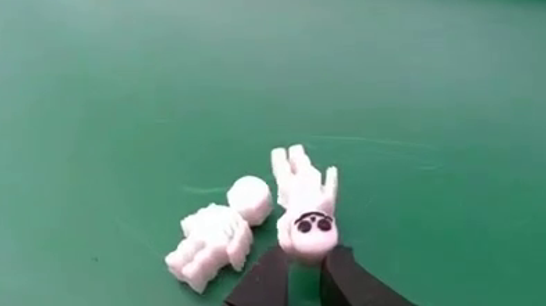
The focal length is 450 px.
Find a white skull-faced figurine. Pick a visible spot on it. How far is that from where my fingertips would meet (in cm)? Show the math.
Where the fingertips would meet: at (314, 268), depth: about 10.9 cm
White skull-faced figurine: at (308, 207), depth: about 11.4 cm
Ahead = object depth - fingertip depth = 11.4 - 10.9 = 0.5 cm
Right of the fingertips: about -0.1 cm
Down from the fingertips: about -1.5 cm
Distance = sqrt(ahead^2 + right^2 + down^2) = sqrt(0.5^2 + (-0.1)^2 + (-1.5)^2) = 1.6 cm
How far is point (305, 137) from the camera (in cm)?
14.3
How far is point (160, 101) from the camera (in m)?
0.165
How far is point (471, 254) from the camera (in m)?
0.109
